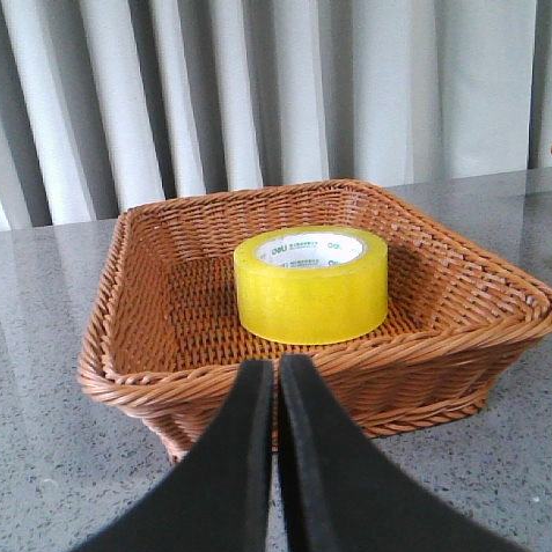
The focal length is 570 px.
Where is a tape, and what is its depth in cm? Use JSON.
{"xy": [310, 286], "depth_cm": 35.5}
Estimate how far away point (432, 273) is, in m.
0.396
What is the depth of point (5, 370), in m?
0.393
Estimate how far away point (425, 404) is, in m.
0.294
